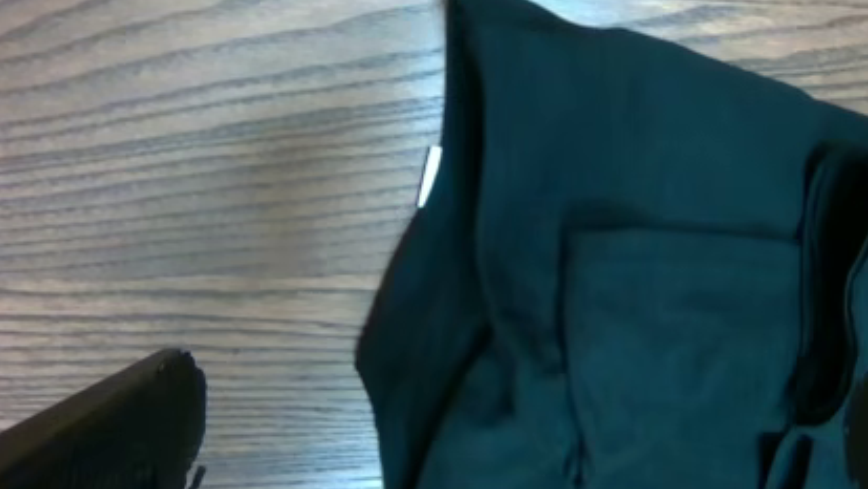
**Question:** Should the end effector go left or right so it's aligned with the black garment at [692, 242]? Tell me briefly.
**Answer:** Right.

**Question:** Moving forward 40cm along where it's aimed, does the hand stay short of the black garment at [692, 242]? Return a boolean.
**Answer:** False

